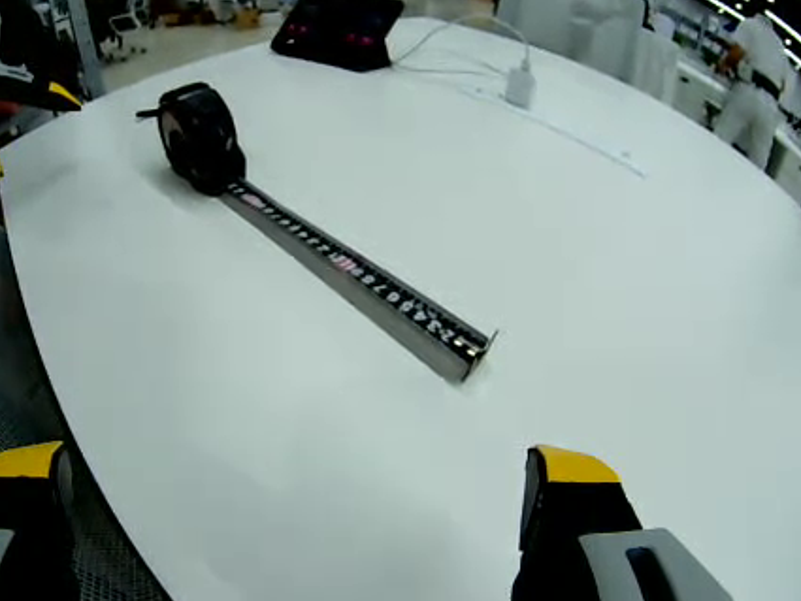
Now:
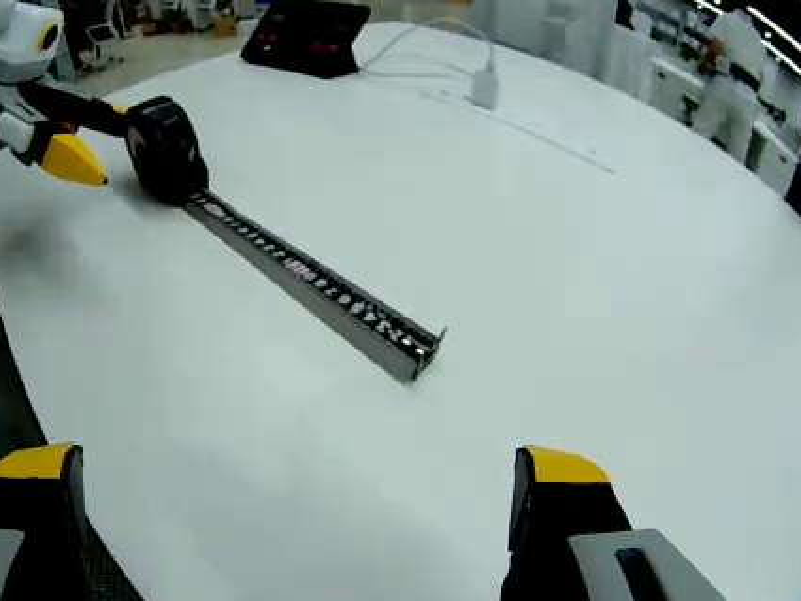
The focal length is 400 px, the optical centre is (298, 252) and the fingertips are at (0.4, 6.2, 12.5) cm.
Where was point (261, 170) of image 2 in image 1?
[299, 162]
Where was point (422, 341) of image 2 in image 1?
[474, 342]
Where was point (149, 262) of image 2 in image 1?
[183, 253]
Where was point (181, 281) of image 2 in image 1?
[217, 273]
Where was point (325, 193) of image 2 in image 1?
[367, 186]
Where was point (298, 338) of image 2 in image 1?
[340, 334]
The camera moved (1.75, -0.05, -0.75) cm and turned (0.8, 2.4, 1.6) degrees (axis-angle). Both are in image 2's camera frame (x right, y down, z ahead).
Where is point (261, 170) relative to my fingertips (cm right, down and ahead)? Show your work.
Match in image 1: (299, 162)
Lens distortion: small
With the camera's turn undone = (299, 162) rotated by (-0.8, -2.4, -1.6) degrees = (280, 168)
Disparity in x = 280 − 261 = 19 px
Pixels from centre = 280 − 298 = -18 px
Depth = (focal length × move right − pixels from centre × move ahead) ÷ disparity = (400 × 1.75 − (-18) × (-0.75)) ÷ 19 = (700 − 13.5) ÷ 19 = 686.5 ÷ 19 = 36.1 cm
Right of the camera ≈ -3.5 cm
Down from the camera ≈ -7.5 cm
From the fingertips = (right, down, depth) − fingertips = (-3.5, -7.5, 36.1) − (0.4, 6.2, 12.5) = (-3.9, -13.7, 23.6) cm
Between the fingers? no
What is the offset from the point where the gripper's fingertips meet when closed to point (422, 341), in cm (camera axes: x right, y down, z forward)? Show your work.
Match in image 1: (474, 342)
Lens distortion: too large to triangulate
Depth ≈ 20.4 cm
Right of the camera ≈ 6.7 cm
Down from the camera ≈ 4.8 cm
From the fingertips = (right, down, depth) − fingertips = (6.7, 4.8, 20.4) − (0.4, 6.2, 12.5) = (6.3, -1.4, 7.9) cm
Between the fingers? no
